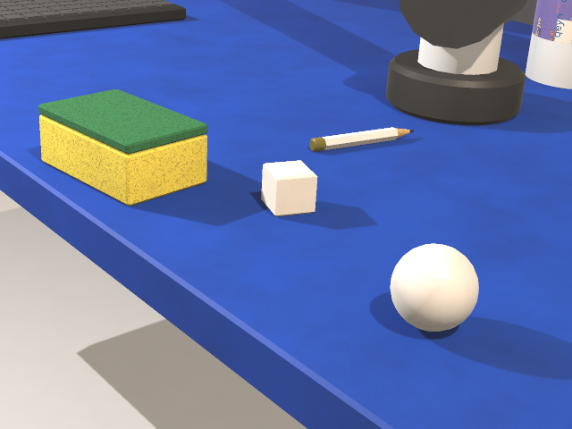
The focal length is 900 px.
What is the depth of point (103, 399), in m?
1.649
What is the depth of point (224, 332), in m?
0.423
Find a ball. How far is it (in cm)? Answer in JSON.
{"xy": [434, 287], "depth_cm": 39.1}
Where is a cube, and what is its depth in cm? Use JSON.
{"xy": [289, 188], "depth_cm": 51.5}
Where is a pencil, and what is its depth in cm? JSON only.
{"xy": [357, 138], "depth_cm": 63.6}
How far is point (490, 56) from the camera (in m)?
0.702
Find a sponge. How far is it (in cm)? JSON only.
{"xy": [123, 145], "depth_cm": 50.8}
